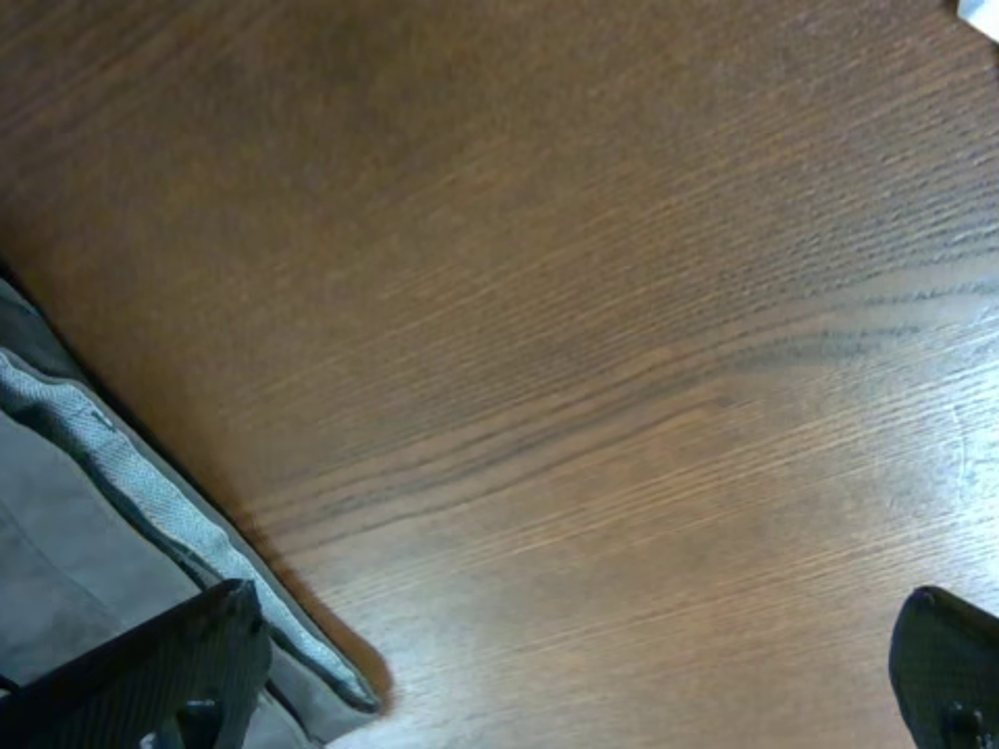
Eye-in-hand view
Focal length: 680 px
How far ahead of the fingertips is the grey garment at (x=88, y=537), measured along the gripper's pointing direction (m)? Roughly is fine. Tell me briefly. Estimated 0.16 meters.
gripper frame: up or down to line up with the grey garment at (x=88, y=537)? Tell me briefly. It's down.
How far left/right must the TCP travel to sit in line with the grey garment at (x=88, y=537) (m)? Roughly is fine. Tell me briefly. 0.21 meters to the left or so.
